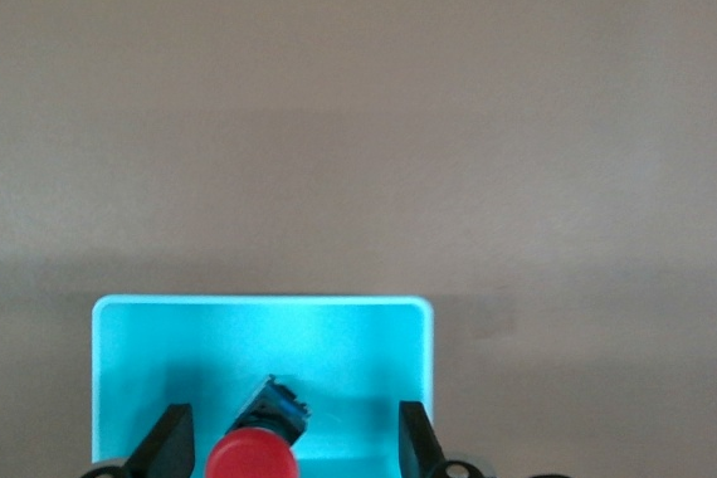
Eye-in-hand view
fingertip distance (the red button) (metres): 0.045
